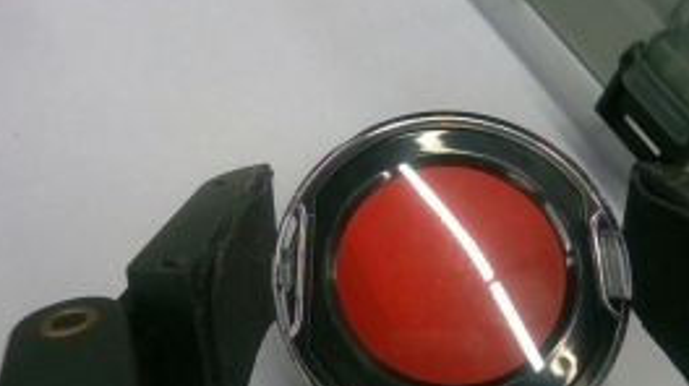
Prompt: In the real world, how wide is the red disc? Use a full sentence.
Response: The real width of the red disc is roughly 3.5 cm.

